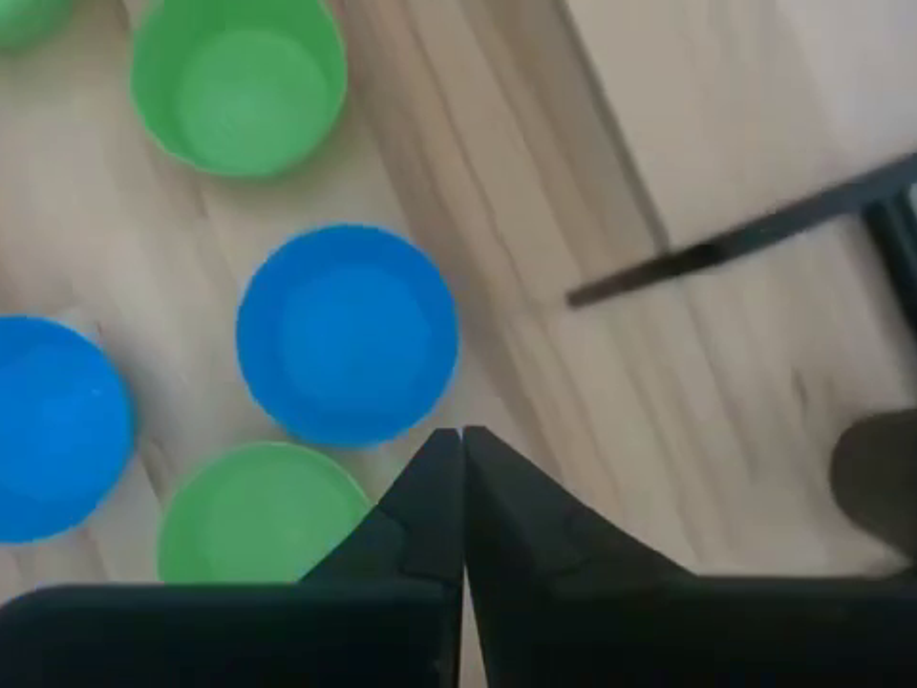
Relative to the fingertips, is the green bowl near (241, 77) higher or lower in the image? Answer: higher
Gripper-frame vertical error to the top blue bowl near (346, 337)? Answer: 0.070 metres down
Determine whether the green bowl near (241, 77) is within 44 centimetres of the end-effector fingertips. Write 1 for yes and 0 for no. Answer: 1
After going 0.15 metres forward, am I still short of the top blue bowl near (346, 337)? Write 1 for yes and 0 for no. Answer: 1
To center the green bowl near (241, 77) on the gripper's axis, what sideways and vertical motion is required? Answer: 0.110 metres to the left / 0.078 metres up
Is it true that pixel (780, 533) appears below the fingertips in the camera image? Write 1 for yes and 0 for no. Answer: 1
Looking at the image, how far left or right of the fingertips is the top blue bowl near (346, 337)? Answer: 0.046 metres to the left
